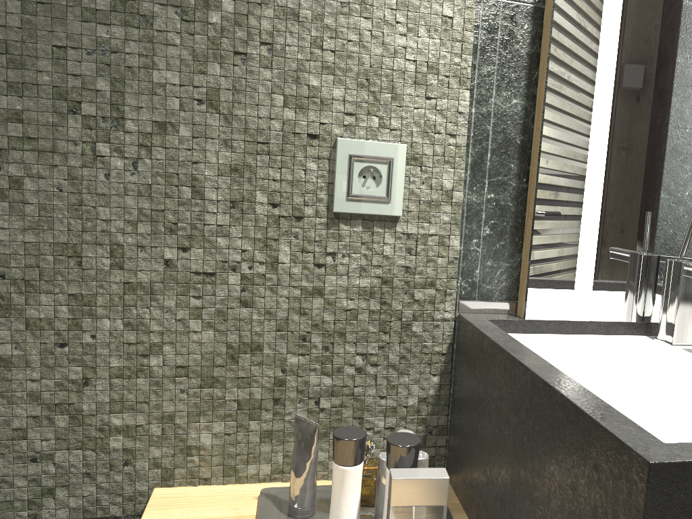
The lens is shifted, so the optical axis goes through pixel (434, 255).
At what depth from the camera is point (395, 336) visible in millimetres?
1095

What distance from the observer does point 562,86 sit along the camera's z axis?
3.51 ft

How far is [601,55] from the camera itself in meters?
1.08

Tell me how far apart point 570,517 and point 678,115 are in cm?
80

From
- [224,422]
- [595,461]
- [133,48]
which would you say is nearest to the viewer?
[595,461]

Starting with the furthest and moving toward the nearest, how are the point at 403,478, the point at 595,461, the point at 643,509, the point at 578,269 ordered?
the point at 578,269 > the point at 403,478 > the point at 595,461 > the point at 643,509

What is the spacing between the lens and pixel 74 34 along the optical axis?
91 centimetres

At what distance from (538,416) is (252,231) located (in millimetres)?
570

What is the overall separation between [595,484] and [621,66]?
777mm

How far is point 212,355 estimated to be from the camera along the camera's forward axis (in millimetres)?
1022

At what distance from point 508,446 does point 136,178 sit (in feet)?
2.37

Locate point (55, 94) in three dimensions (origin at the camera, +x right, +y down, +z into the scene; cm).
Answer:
(-59, -25, 92)

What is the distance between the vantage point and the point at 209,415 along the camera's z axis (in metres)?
1.03

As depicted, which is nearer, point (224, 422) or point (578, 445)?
point (578, 445)

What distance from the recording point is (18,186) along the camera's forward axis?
0.92m

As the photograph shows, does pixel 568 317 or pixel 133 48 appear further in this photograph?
pixel 568 317

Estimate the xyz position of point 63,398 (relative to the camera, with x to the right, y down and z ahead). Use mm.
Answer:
(-612, 236, 973)

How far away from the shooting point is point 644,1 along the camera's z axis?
3.56 ft

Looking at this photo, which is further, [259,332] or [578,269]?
[578,269]

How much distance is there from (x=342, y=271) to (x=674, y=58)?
74cm

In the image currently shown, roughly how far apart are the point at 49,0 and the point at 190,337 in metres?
0.57

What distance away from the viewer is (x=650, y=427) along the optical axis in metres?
1.03

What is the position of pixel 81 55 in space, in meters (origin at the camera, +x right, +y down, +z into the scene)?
(-0.55, -0.31, 0.92)
